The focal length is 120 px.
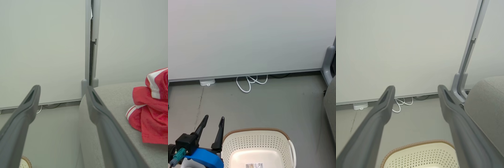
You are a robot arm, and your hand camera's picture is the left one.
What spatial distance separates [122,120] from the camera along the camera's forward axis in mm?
338

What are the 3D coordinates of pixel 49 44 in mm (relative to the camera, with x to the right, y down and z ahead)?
(-198, -233, 636)

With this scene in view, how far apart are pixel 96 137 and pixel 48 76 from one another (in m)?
0.528

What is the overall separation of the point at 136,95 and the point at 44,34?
1.803ft

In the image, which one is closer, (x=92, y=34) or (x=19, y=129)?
(x=19, y=129)

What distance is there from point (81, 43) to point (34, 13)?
302mm

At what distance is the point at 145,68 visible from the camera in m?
0.865

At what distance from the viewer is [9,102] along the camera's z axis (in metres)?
0.758

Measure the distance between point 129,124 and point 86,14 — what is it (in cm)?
57.4

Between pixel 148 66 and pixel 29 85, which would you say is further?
pixel 148 66

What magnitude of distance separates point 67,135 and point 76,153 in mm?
119

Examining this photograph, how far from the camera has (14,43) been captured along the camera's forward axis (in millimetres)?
585

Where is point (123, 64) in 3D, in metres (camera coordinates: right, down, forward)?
(0.257, -0.135, 0.813)

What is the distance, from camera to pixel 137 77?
894 mm

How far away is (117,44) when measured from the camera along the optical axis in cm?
73.4

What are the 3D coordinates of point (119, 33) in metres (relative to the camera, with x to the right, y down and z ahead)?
(0.202, -0.296, 0.700)

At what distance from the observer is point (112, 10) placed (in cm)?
62.8

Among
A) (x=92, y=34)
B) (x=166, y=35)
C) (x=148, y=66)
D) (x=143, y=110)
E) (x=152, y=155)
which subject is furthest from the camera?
(x=148, y=66)

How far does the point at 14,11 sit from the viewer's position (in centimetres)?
51.2

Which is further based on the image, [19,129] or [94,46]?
[94,46]

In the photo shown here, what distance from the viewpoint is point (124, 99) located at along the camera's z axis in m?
0.418

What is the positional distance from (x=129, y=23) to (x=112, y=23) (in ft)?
0.335

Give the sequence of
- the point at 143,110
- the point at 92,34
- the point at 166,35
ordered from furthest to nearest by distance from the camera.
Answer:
the point at 166,35, the point at 92,34, the point at 143,110
